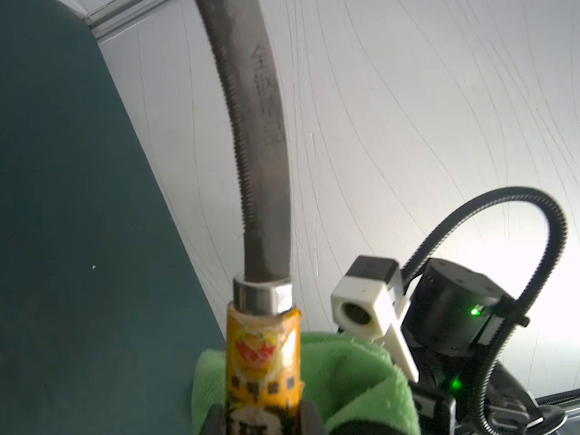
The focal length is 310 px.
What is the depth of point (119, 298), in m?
0.36
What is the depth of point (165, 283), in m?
0.48
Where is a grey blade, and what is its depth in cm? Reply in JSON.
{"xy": [228, 2], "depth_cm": 5.9}
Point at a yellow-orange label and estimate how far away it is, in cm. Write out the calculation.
Position in the image: (265, 388)
Edge pixels: (226, 418), (296, 419)
Span in the image = √((296 - 226)² + (419 - 418)²) = 70 px
True span ≈ 1.7 cm
Depth = focal length × true span / span in the image = 310 × 1.7 / 70 = 7.5 cm
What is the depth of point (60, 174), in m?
0.33
